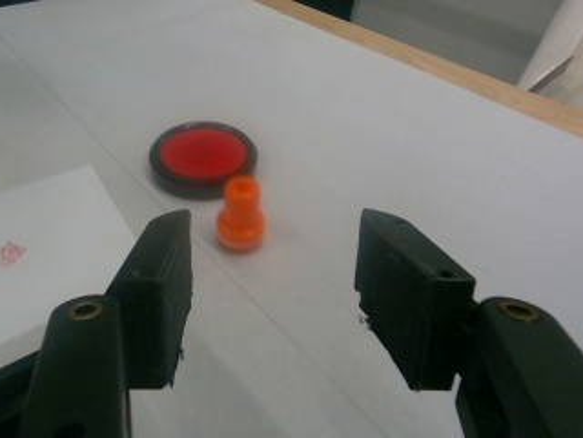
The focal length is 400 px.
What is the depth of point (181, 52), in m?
0.392
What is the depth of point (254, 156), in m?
0.253
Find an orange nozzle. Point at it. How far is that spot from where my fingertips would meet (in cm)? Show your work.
Where the fingertips would meet: at (271, 241), depth ~ 11.2 cm
Orange nozzle: at (241, 218), depth ~ 19.8 cm
Forward = object depth - fingertip depth = 19.8 - 11.2 = 8.6 cm
Right of the fingertips ~ -0.8 cm
Down from the fingertips ~ -0.7 cm
Straight-line distance = sqrt(forward**2 + right**2 + down**2) = sqrt(8.6**2 + (-0.8)**2 + (-0.7)**2) = 8.7 cm
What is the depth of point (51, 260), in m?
0.205
